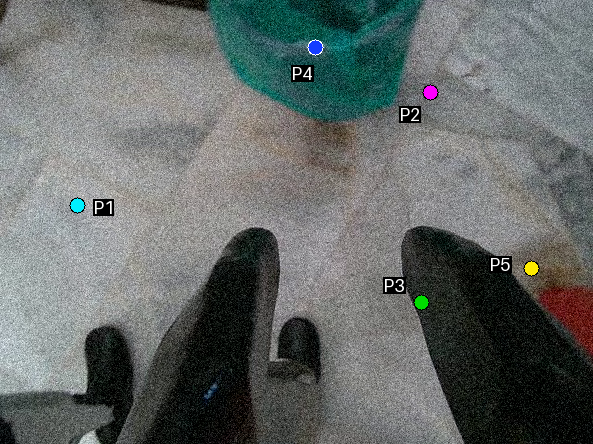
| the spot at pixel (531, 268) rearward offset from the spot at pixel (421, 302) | 545 millimetres. |
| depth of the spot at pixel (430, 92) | 700 millimetres. |
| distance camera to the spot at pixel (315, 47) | 426 millimetres. |
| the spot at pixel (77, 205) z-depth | 717 millimetres. |
